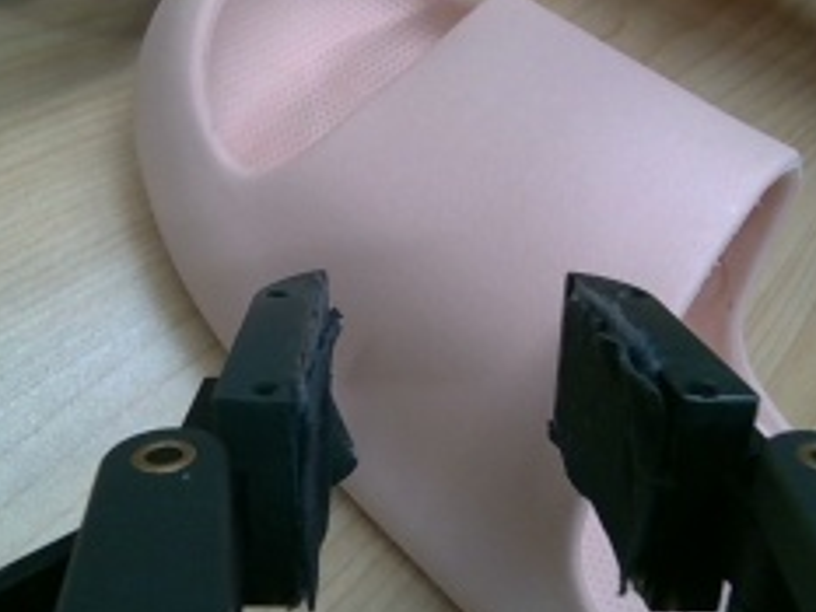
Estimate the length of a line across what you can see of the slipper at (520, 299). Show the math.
Real size ≈ 9.2 cm
Edges: (361, 458), (711, 110)
Size in the image = sqrt((711 - 361)^2 + (458 - 110)^2) = 494 px
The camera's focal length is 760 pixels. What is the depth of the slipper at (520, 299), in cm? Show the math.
Depth = focal length * real size / size in the image = 760 * 9.2 / 494 = 14.2 cm
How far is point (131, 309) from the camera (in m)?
0.17
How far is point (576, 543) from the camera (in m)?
0.13
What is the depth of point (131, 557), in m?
0.06
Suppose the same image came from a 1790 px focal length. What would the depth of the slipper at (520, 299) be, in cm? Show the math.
Depth = focal length * real size / size in the image = 1790 * 9.2 / 494 = 33.3 cm
